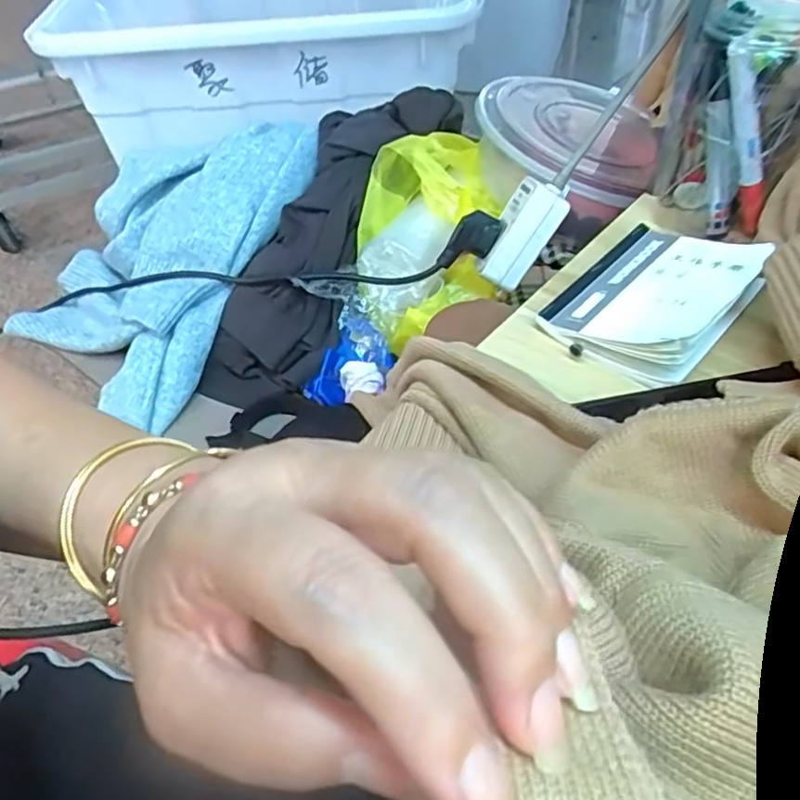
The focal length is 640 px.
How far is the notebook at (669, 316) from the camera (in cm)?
43.4
